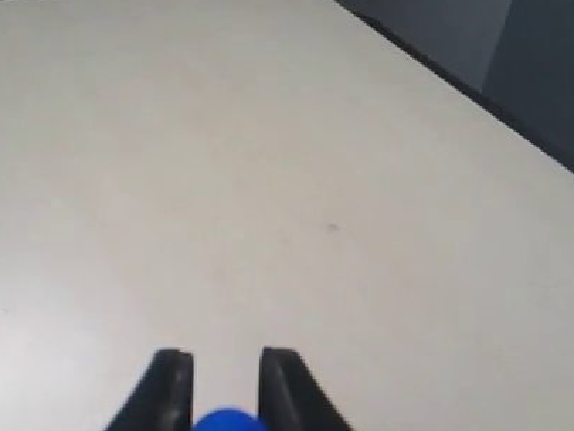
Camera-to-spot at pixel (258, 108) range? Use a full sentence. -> From the lens, the spot at pixel (258, 108) is about 0.569 m away.
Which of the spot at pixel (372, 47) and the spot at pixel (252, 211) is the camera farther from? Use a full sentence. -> Between the spot at pixel (372, 47) and the spot at pixel (252, 211), the greater distance from the camera belongs to the spot at pixel (372, 47).
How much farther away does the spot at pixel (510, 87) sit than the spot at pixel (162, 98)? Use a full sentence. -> Depth-wise, the spot at pixel (510, 87) exceeds the spot at pixel (162, 98) by 0.439 m.
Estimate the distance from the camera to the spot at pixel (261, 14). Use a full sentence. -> The image puts the spot at pixel (261, 14) at a depth of 0.712 m.
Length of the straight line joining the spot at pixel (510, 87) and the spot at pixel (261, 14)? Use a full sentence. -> The 3D distance between the spot at pixel (510, 87) and the spot at pixel (261, 14) comes to 0.446 m.
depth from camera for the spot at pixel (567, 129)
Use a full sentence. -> Looking through the camera, the spot at pixel (567, 129) is about 0.939 m away.
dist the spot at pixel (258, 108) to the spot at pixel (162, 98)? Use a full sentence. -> The straight-line distance between the spot at pixel (258, 108) and the spot at pixel (162, 98) is 0.079 m.
